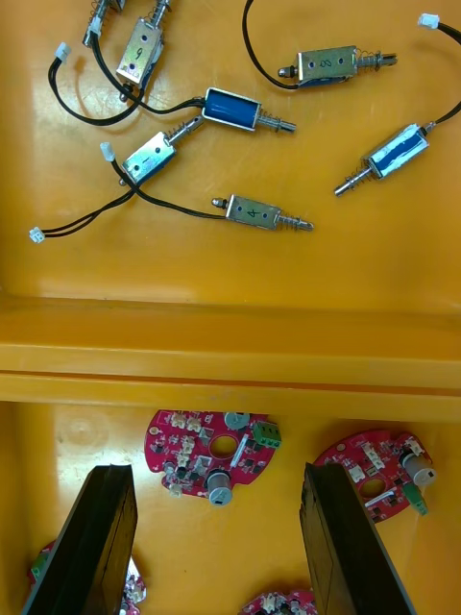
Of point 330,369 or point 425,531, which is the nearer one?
point 330,369

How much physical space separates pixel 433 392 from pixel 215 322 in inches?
4.73

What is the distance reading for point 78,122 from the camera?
21.7 centimetres

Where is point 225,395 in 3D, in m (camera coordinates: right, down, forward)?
(0.002, 0.048, 0.188)

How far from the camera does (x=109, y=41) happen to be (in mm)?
205

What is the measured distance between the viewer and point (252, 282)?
9.41 inches

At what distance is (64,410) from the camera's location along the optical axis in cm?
26.3

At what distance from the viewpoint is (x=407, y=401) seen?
0.613 ft

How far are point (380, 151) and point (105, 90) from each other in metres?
0.158

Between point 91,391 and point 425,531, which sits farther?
point 425,531

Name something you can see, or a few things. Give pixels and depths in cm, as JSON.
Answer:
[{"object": "circuit board", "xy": [213, 455], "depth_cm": 26.4}]

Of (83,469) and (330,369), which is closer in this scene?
(330,369)

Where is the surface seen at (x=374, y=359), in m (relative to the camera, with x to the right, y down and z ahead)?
(0.074, 0.030, 0.183)

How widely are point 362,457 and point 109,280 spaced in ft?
0.673

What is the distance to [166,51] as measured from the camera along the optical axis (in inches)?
8.12

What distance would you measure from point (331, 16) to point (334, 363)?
0.184m

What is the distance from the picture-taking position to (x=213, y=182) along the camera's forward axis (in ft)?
0.736

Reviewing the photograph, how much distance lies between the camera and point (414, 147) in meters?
0.206
